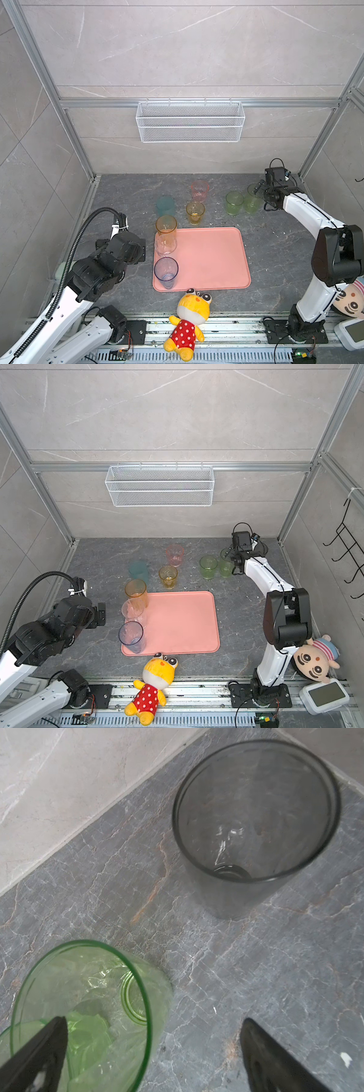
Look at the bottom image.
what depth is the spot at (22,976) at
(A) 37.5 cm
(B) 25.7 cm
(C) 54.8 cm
B
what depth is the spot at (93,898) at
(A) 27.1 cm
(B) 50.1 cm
A
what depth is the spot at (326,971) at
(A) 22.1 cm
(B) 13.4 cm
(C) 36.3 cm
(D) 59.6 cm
A
